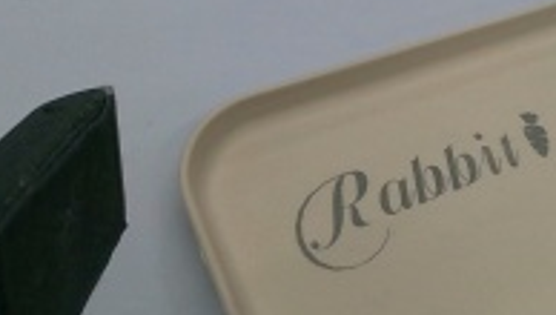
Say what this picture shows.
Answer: A beige tray with the word "Rabbit" printed on it lies on a pale surface, with a dark gripper finger at the left edge.
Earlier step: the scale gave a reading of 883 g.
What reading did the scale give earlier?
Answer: The scale read 883 g.
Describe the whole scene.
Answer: Part of a beige tray with rounded corners and a raised rim sits on a plain, light grey surface. Grey decorative lettering on it reads "Rabbit", followed by a small carrot-like symbol. A dark, angular piece that looks like a gripper finger comes in from the left.
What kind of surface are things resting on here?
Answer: A plain, pale grey surface
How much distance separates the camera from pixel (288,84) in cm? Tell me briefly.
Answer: Estimated at 22.4 cm.
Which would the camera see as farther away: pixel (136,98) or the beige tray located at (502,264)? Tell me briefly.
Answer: Looks like pixel (136,98).
